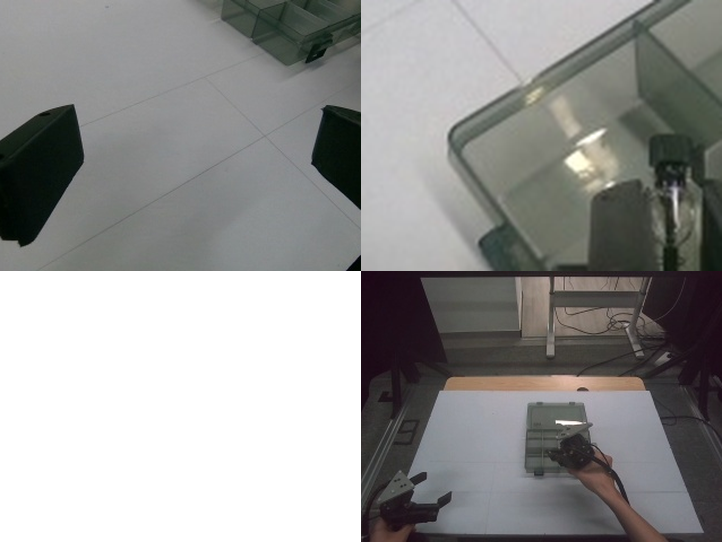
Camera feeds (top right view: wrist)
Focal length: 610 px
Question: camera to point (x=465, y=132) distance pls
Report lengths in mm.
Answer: ~168 millimetres

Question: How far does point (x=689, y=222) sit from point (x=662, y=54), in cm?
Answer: ~9.0 centimetres

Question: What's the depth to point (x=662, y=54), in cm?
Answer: ~17.5 centimetres

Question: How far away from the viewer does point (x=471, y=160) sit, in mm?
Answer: ~166 millimetres

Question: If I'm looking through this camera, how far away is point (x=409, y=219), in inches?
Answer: ~8.1 inches

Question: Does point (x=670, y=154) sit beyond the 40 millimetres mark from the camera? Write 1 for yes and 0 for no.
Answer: 1

